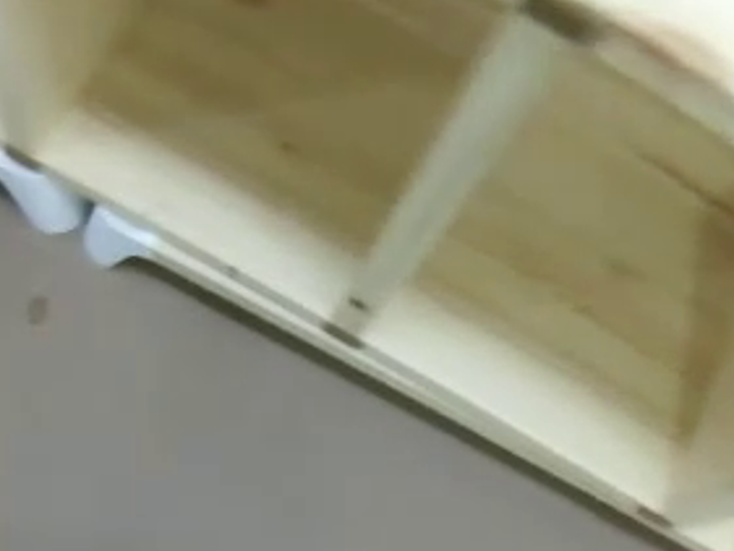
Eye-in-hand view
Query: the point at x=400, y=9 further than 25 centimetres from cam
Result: yes
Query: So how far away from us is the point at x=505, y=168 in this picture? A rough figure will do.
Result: about 52 centimetres
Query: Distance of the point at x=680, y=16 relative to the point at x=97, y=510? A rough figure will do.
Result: about 38 centimetres
